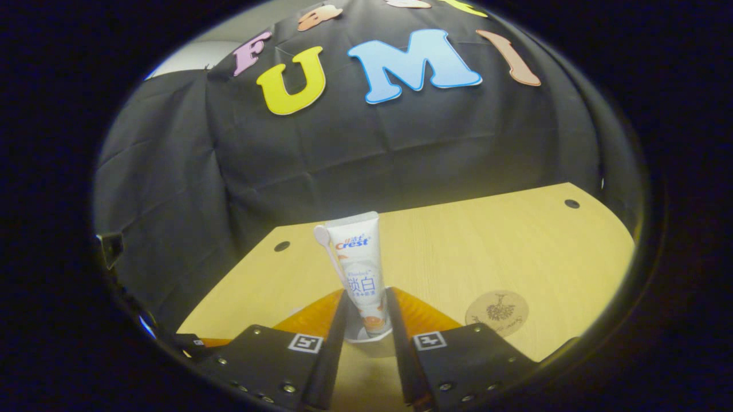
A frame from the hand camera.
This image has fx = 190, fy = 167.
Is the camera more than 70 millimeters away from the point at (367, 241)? Yep.
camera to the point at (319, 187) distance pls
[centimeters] 66.0 centimeters, roughly.
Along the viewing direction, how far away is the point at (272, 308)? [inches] Roughly 11.9 inches from the viewpoint.
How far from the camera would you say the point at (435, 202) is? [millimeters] 553 millimeters.
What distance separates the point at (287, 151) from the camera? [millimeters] Roughly 621 millimeters from the viewpoint.
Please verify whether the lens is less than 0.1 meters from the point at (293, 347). Yep.
